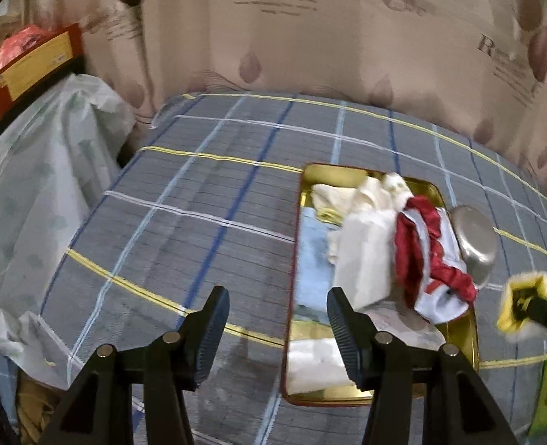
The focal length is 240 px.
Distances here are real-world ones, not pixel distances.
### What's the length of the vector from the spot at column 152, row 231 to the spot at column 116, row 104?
approx 60.4 cm

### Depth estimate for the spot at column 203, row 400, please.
15.4 cm or so.

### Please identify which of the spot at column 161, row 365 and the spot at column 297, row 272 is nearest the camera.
That would be the spot at column 161, row 365.

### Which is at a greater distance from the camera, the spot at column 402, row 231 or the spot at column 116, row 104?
That's the spot at column 116, row 104.

